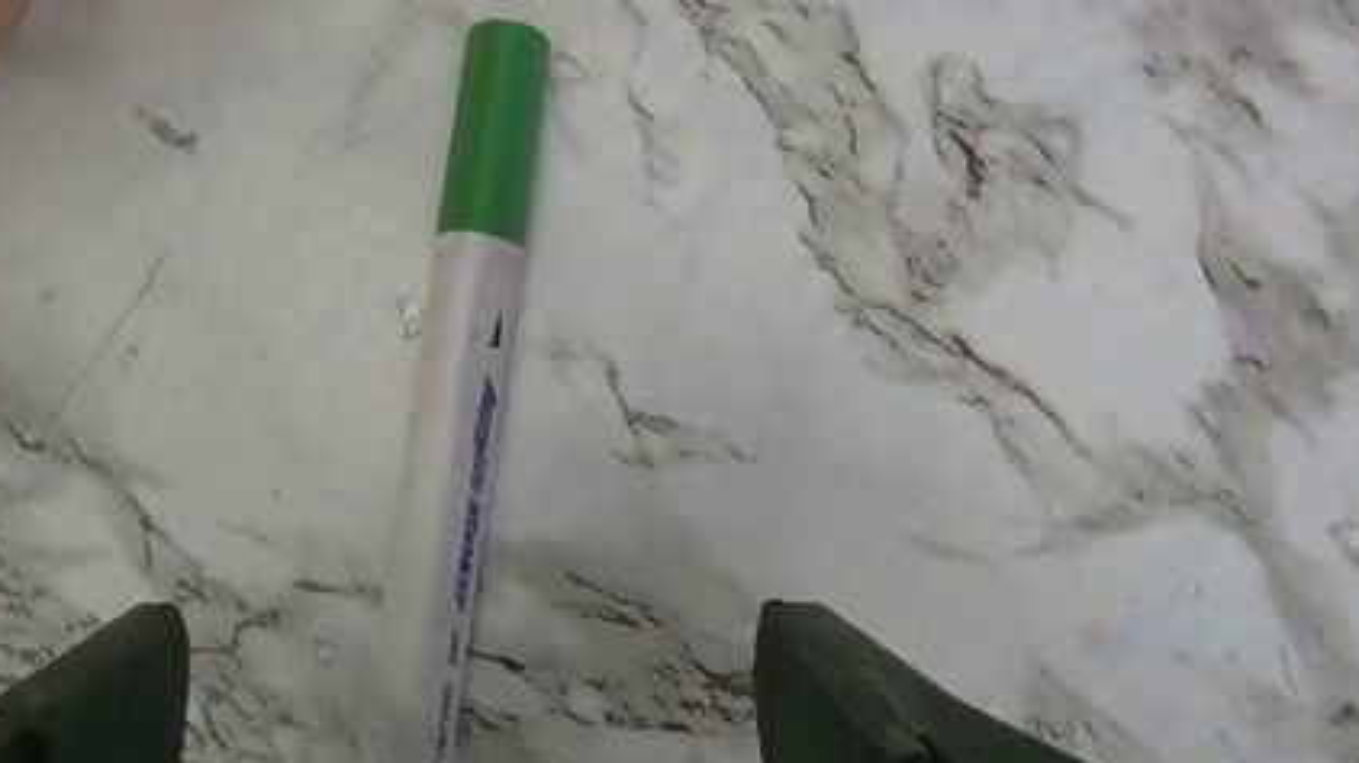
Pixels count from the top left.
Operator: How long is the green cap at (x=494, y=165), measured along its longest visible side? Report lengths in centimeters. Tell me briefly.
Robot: Probably 3.0 cm.
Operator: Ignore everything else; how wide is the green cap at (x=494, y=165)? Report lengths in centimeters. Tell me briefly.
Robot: Best guess: 1.1 cm.
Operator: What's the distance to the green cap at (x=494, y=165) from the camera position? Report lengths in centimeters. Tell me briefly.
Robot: Approximately 18.0 cm.
